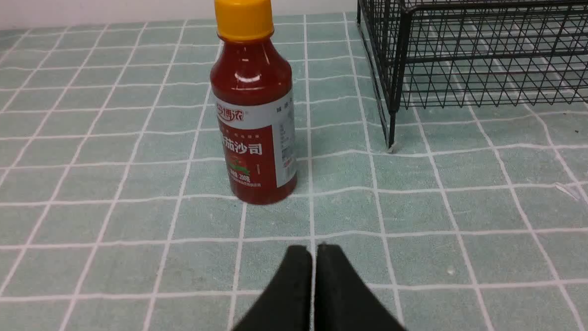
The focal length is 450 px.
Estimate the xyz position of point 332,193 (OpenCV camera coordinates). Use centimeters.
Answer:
(2.8, 2.0, 32.4)

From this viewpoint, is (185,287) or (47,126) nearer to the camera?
(185,287)

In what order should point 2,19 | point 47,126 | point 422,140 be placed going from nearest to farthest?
point 422,140, point 47,126, point 2,19

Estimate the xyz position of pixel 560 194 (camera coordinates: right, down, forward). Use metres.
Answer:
(0.186, 0.021, 0.311)

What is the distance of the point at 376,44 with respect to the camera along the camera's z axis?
1.332 ft

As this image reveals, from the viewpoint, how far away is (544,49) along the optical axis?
430 millimetres

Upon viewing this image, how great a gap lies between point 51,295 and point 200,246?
0.09 metres

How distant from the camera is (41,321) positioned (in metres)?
0.26

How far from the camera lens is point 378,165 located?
343 millimetres

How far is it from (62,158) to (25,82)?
0.491 feet

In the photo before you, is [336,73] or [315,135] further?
[336,73]

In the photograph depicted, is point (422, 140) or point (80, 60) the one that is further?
point (80, 60)

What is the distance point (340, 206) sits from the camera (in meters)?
0.31

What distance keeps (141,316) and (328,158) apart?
173 millimetres

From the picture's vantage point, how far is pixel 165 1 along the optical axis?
21.40 inches

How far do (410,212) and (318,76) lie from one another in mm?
193

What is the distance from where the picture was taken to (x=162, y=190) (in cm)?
33.6

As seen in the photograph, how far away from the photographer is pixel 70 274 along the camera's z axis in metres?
0.28

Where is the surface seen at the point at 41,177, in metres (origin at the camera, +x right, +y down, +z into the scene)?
(-0.196, 0.009, 0.353)

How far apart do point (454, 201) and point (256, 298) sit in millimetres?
152

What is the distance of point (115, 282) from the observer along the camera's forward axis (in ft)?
0.91

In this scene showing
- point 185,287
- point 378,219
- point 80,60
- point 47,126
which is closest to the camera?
point 185,287

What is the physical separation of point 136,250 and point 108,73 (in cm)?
24.7
